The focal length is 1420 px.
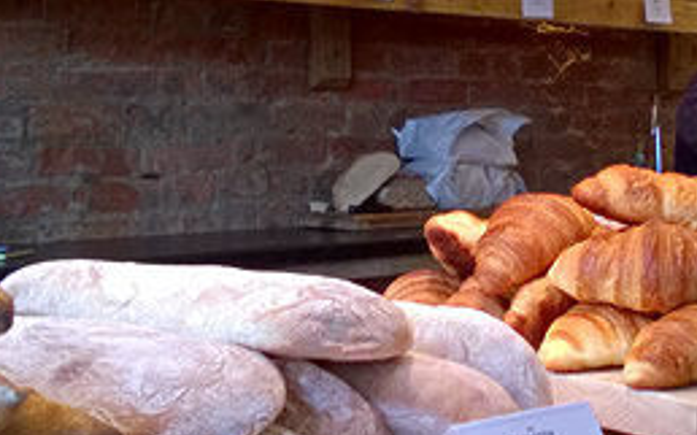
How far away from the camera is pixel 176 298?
1.06 m

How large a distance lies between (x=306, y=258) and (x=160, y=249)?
358 millimetres

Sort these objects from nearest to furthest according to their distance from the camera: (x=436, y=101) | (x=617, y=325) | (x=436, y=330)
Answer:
(x=436, y=330), (x=617, y=325), (x=436, y=101)

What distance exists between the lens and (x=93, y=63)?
396cm

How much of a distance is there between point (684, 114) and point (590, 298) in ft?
4.59

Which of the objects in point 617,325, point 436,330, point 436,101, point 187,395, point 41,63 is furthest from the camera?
point 436,101

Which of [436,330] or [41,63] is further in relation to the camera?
[41,63]

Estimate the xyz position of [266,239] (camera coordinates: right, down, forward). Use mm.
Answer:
(-213, 55, 3828)

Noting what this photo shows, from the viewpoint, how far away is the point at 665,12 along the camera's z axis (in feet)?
15.2

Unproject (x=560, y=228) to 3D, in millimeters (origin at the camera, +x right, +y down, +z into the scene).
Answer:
(217, 12, 1449)

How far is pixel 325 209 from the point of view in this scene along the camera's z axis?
4327 millimetres

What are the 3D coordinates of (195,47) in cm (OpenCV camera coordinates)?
(-44, -49, 416)

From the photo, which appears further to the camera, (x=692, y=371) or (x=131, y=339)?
(x=692, y=371)

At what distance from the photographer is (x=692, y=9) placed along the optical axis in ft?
15.7

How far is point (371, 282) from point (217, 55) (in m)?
1.04

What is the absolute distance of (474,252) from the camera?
5.11ft

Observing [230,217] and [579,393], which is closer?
[579,393]

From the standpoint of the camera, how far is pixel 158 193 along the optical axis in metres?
4.10

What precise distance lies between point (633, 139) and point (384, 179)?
156cm

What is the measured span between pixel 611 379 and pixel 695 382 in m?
0.08

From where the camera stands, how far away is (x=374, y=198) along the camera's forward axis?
14.0 feet

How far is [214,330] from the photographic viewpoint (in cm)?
100

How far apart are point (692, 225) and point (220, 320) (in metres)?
0.64
